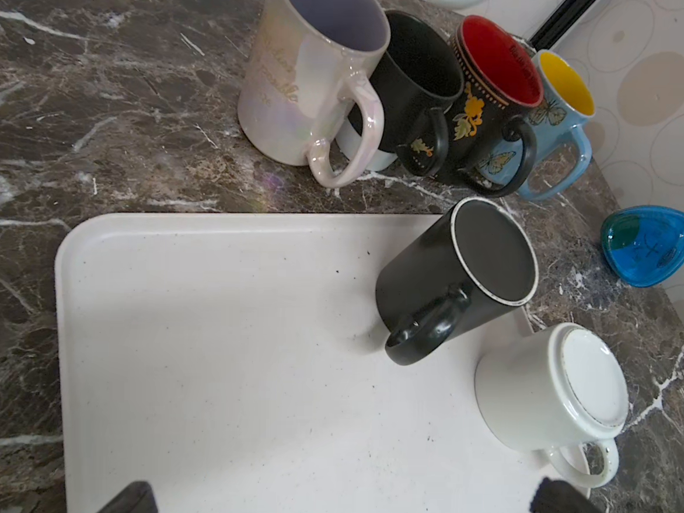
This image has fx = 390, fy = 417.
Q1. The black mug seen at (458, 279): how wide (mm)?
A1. around 73 millimeters

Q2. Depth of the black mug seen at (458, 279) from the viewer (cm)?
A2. around 25.6 centimeters

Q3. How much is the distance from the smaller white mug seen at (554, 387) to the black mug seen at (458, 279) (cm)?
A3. around 10.4 centimeters

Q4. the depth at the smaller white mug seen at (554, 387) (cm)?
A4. around 27.6 centimeters

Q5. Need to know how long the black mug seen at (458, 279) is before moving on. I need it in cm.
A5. around 12.4 centimeters

